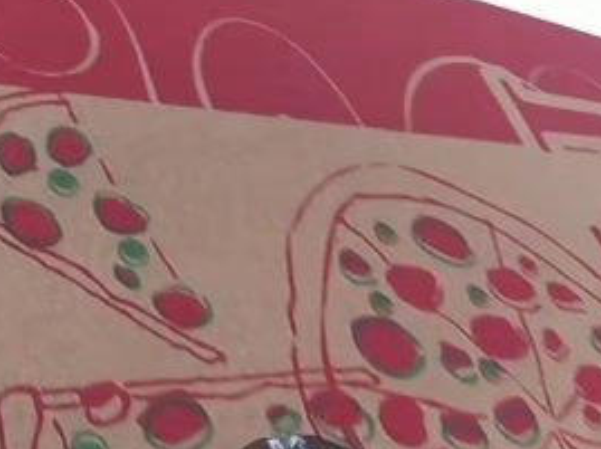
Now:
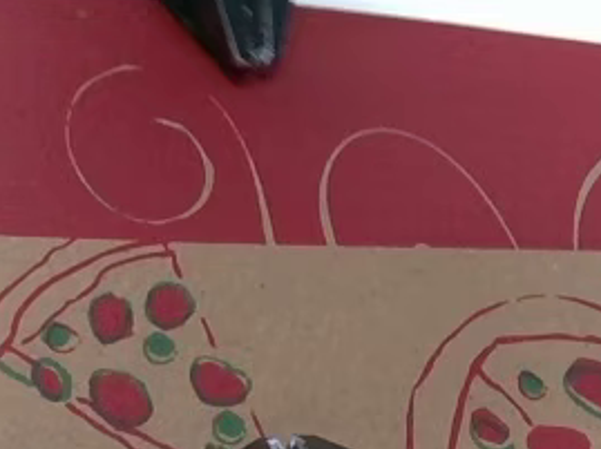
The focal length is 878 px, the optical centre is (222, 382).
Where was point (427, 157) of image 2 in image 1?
[280, 46]
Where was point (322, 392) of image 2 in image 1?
[211, 228]
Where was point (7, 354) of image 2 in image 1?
out of view
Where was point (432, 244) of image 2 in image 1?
[291, 116]
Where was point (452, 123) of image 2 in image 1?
[298, 21]
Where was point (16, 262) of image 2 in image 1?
out of view
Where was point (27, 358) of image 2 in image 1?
out of view
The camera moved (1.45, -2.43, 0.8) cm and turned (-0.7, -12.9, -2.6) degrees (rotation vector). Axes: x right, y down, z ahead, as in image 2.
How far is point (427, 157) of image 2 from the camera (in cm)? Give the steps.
In image 1: (280, 46)
Lens distortion: small
Without the rotation = (280, 46) rotated by (0.7, 12.9, 2.6) degrees = (502, 26)
Parallax in y = 26 - 157 = -131 px
Pixels from centre = 26 - 382 = -356 px
Depth = (focal length × move down - pixels from centre × move ahead) / parallax = (878 × (-2.43) - (-356) × 0.8) / (-131) = (-2133.54 - (-284.8)) / (-131) = -1848.74 / (-131) = 14.1 cm
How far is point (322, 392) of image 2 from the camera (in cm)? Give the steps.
In image 1: (211, 228)
Lens distortion: small
Without the rotation = (211, 228) rotated by (0.7, 12.9, 2.6) degrees = (419, 217)
Parallax in y = 217 - 392 = -175 px
Pixels from centre = 217 - 382 = -165 px
Depth = (focal length × move down - pixels from centre × move ahead) / parallax = (878 × (-2.43) - (-165) × 0.8) / (-175) = (-2133.54 - (-132)) / (-175) = -2001.54 / (-175) = 11.4 cm
